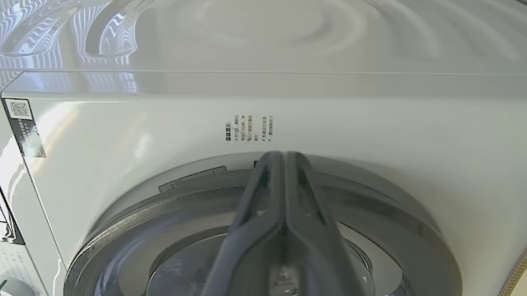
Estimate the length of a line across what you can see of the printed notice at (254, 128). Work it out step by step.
Actual size ≈ 4.5 cm
Opposite edges: (224, 128), (274, 128)
Apparent size = 274 - 224 = 50 px
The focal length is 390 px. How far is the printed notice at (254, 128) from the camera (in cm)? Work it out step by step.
Distance = focal length * actual size / apparent size = 390 * 4.5 / 50 = 35.1 cm
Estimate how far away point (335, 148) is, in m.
0.371
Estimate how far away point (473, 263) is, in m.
0.459
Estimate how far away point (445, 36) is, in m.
0.470
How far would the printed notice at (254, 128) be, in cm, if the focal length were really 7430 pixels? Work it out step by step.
Distance = focal length * actual size / apparent size = 7430 * 4.5 / 50 = 668.7 cm
